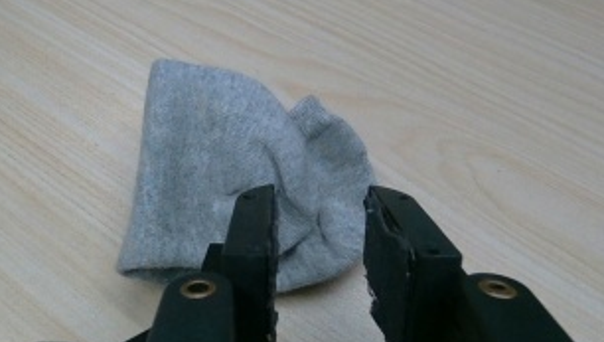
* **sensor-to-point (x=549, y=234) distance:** 17.6 centimetres
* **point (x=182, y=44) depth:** 21.4 centimetres
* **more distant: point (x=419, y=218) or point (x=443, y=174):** point (x=443, y=174)
